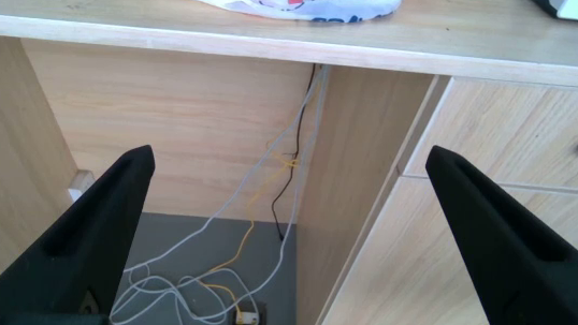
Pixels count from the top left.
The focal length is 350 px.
Q: What's the distance from my viewpoint to the surface at [8, 225] in centimeters?
A: 78.7
Q: How far does the surface at [259, 235] sit from the surface at [8, 225] in centimeters?
A: 70.6
Q: Estimate how far from the lens the surface at [216, 239] is. [centimeters]
A: 117.9
Q: Give me the range from the camera to the surface at [247, 171]. [centimeters]
A: 108.7
Q: what is distance of the surface at [255, 294] to the camera
[centimeters]
A: 107.7
